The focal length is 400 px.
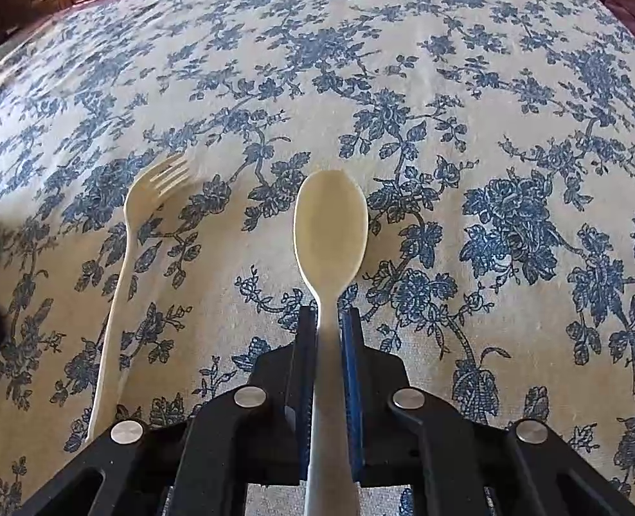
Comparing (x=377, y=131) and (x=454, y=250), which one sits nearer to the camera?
(x=454, y=250)

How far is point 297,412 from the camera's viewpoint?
0.269 ft

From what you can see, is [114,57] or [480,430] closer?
[480,430]

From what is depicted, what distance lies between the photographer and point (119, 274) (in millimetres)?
180

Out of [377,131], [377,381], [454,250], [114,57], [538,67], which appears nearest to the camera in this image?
[377,381]

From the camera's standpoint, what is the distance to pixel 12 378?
0.152 m

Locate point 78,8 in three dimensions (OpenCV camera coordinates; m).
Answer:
(-0.937, -0.933, 1.091)

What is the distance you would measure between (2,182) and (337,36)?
313 millimetres

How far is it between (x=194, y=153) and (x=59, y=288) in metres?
0.113

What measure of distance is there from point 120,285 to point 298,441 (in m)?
0.137

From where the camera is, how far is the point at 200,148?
0.227 meters

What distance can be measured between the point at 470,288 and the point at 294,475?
0.111m

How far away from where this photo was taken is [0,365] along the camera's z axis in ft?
0.513

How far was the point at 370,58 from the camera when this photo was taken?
0.265 metres

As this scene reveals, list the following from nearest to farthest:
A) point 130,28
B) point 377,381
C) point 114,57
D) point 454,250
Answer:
point 377,381 → point 454,250 → point 114,57 → point 130,28

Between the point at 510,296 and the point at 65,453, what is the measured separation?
0.199 meters

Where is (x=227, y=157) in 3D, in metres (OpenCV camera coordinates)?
(-0.052, -0.057, 0.219)

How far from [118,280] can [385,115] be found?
0.174 m

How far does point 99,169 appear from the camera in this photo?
231mm

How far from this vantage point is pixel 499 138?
0.200 metres

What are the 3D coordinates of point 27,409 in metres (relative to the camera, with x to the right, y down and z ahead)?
(-0.138, 0.076, 0.142)

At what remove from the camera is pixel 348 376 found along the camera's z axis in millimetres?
94

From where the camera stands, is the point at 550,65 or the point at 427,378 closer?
the point at 427,378
